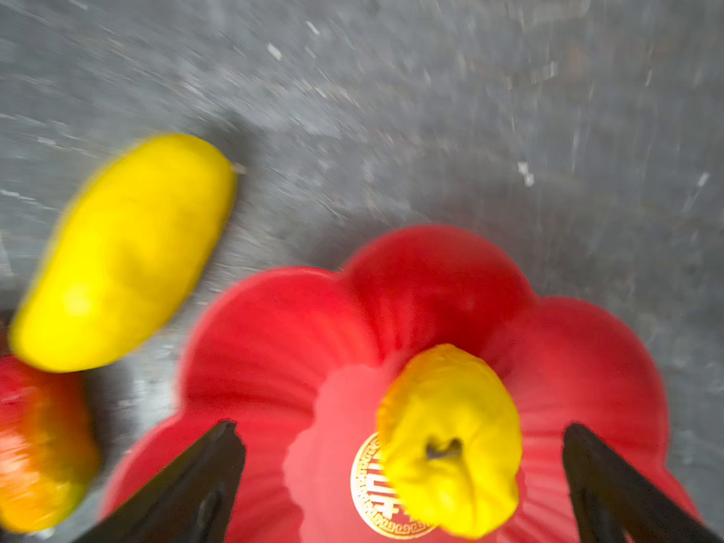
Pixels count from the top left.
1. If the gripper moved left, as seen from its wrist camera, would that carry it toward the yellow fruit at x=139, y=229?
Yes
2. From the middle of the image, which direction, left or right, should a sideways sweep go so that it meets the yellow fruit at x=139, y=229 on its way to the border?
Left
